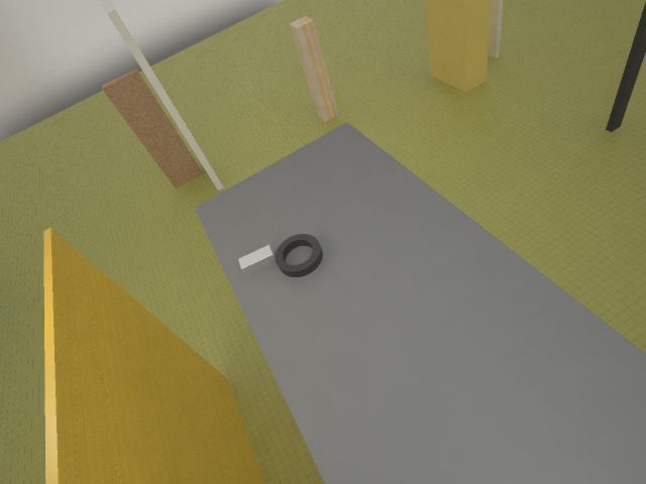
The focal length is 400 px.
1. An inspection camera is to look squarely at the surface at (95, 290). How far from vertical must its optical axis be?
90°
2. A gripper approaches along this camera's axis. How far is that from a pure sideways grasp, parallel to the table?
48°
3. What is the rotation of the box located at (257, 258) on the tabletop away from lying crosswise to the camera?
21°
